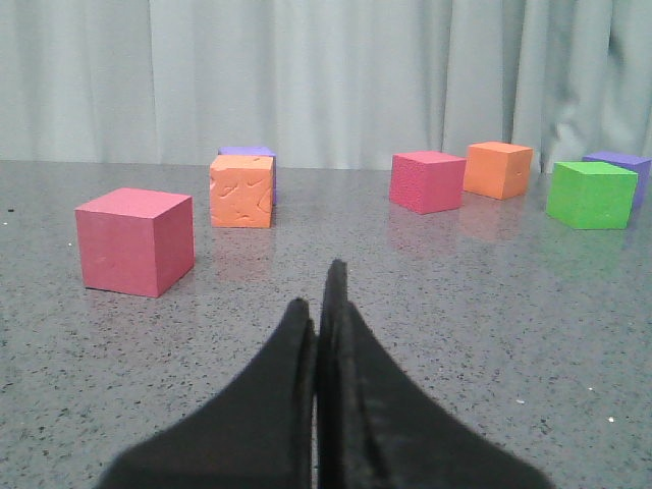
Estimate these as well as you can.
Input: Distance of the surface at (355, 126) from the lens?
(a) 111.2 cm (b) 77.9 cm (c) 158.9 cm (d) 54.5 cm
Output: b
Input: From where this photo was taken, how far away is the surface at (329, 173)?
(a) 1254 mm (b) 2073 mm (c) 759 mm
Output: c
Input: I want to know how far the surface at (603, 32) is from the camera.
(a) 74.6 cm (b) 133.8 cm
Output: a
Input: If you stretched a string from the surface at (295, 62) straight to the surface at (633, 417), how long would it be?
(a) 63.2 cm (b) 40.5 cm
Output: a
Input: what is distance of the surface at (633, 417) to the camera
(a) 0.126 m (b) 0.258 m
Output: b
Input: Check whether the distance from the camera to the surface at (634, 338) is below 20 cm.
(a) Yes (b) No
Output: b
